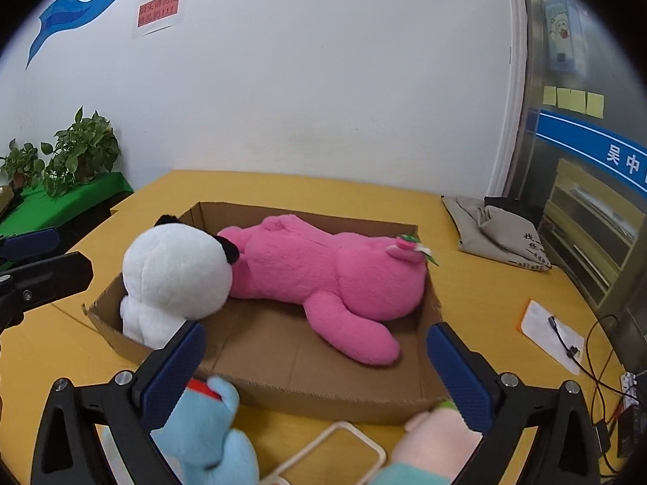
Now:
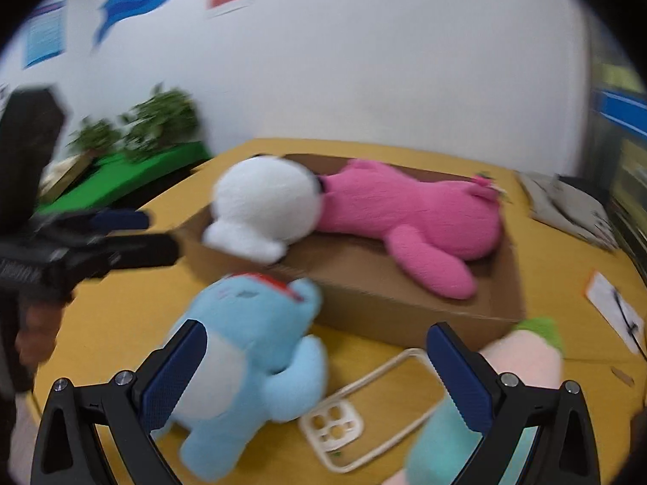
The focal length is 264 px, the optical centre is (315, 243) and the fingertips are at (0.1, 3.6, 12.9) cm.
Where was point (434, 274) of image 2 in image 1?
[356, 346]
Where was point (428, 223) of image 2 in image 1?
[348, 290]
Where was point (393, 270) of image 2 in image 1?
[313, 338]
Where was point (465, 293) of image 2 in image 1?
[389, 359]
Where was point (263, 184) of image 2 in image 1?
[172, 263]
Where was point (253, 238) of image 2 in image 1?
[166, 323]
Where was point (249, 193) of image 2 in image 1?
[158, 273]
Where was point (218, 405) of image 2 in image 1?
out of view
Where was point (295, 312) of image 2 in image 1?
[217, 413]
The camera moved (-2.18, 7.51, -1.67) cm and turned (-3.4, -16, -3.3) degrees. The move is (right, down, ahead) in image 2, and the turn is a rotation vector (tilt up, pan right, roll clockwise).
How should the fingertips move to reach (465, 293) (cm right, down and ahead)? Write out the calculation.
In image 1: (389, 359)
Lens distortion: too large to triangulate
Depth ≈ 29.1 cm
Right of the camera ≈ 18.9 cm
Down from the camera ≈ 6.3 cm
From the fingertips = (right, down, depth) - fingertips = (18.9, 6.3, 29.1) - (0.1, 3.6, 12.9) = (18.8, 2.7, 16.2) cm
Between the fingers? no
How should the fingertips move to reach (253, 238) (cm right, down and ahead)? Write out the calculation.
In image 1: (166, 323)
Lens distortion: too large to triangulate
Depth ≈ 33.4 cm
Right of the camera = (x - centre x) × depth / focal length = (253 - 315) × 33.4 / 264 = -7.8 cm
Down from the camera = (y - centre y) × depth / focal length = (238 - 243) × 33.4 / 264 = -0.6 cm
From the fingertips = (right, down, depth) - fingertips = (-7.8, -0.6, 33.4) - (0.1, 3.6, 12.9) = (-7.9, -4.2, 20.5) cm
Between the fingers? no
